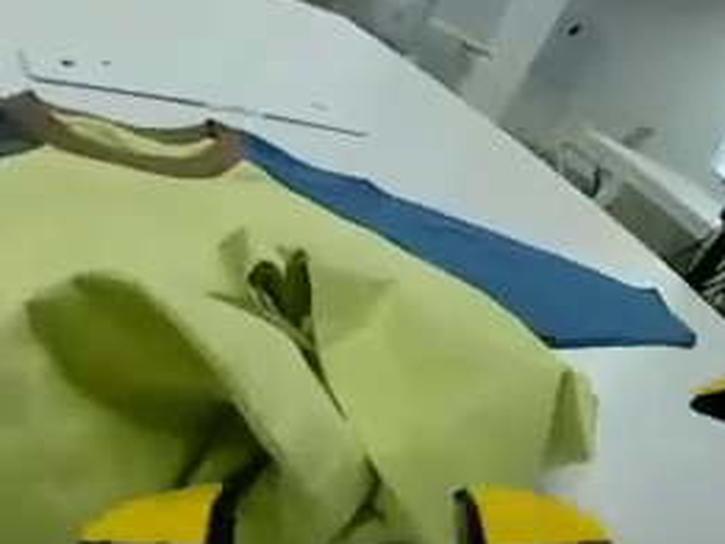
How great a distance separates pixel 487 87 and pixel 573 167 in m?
1.561

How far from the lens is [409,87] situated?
81.3 centimetres

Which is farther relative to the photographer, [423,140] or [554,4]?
[554,4]

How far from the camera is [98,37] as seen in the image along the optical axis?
1.332ft

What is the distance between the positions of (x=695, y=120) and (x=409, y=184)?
496.1 centimetres

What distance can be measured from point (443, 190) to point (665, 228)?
2276mm

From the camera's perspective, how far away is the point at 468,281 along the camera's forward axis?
35.9 centimetres

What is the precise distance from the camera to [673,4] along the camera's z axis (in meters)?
4.368

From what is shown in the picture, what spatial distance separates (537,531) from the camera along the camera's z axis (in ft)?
0.312

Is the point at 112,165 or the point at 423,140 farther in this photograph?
the point at 423,140

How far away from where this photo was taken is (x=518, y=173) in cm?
70.2

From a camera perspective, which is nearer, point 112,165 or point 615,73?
point 112,165

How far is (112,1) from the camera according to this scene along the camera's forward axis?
0.502 m

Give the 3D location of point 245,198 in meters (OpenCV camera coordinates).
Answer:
(-0.060, -0.038, 0.298)

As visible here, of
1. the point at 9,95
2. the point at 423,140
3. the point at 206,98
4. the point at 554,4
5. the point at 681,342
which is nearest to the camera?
the point at 9,95

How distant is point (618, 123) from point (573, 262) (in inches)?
194.34

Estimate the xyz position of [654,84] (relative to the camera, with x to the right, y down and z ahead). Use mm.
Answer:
(2600, -1622, 4545)

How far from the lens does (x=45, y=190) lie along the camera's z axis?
0.217 metres

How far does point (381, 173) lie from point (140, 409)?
0.346 meters

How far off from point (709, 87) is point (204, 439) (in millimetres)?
5352

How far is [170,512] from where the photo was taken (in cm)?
9.8

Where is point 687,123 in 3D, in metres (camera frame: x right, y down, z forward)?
(2.820, -1.244, 4.392)

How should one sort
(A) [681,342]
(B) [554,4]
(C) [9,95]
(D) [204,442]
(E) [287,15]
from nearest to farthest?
(D) [204,442] < (C) [9,95] < (A) [681,342] < (E) [287,15] < (B) [554,4]
